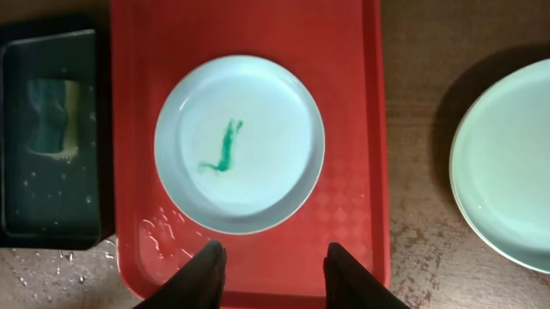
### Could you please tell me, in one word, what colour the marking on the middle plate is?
Green

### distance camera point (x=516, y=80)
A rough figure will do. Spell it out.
Twenty-five centimetres.

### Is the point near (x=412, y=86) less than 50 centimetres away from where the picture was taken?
Yes.

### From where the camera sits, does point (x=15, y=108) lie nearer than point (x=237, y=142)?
No.

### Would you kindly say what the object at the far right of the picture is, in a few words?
A pale round plate

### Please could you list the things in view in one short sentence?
There are two pale plates, a red tray, a dark container with a sponge-like item in it, a brown surface and two dark gripper fingers.

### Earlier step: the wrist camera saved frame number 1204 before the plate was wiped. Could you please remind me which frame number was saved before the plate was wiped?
The saved frame number was 1204.

